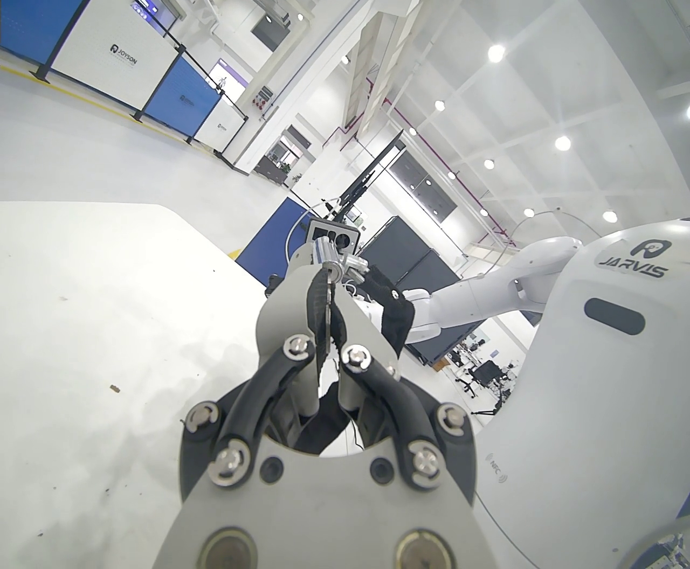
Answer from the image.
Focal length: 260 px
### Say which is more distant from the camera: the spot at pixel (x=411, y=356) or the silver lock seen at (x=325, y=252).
spot at pixel (x=411, y=356)

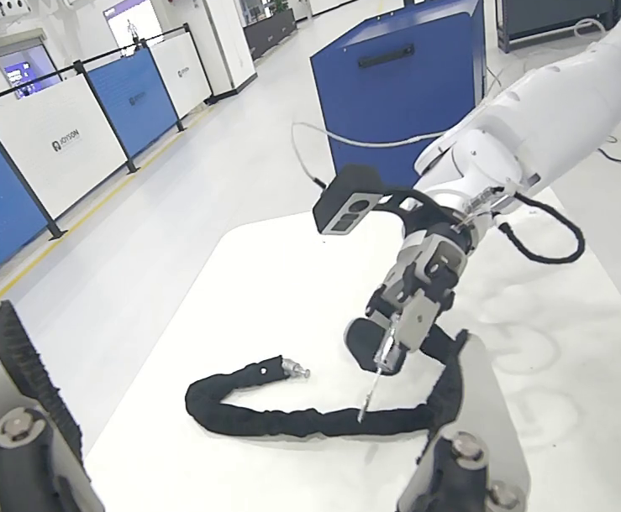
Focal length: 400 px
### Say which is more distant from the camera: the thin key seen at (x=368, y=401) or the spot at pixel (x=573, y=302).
spot at pixel (x=573, y=302)

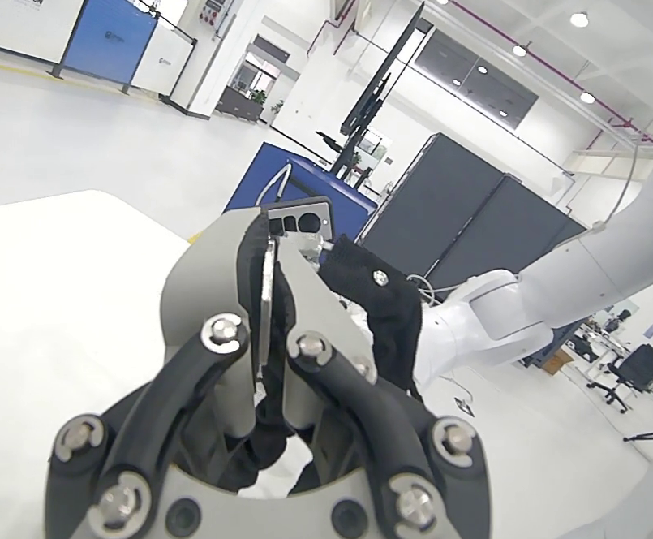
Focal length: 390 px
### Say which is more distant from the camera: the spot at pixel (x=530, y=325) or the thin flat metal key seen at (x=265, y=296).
spot at pixel (x=530, y=325)

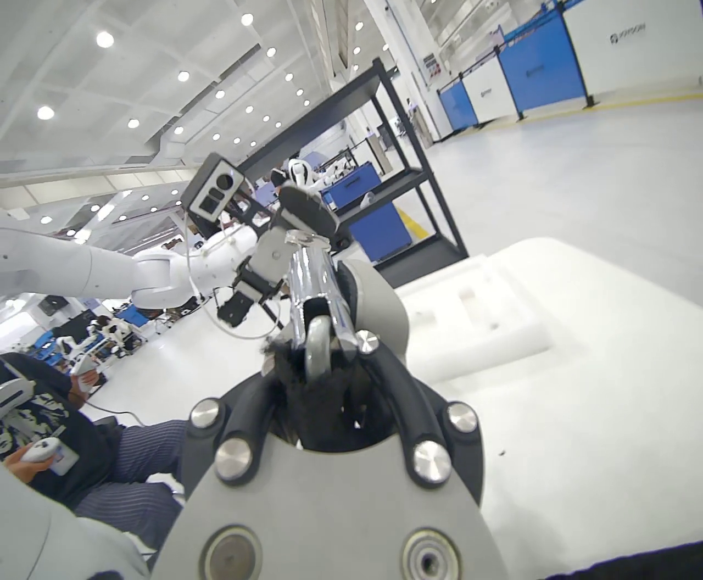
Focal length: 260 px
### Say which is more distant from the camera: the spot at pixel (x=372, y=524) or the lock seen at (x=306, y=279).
lock seen at (x=306, y=279)

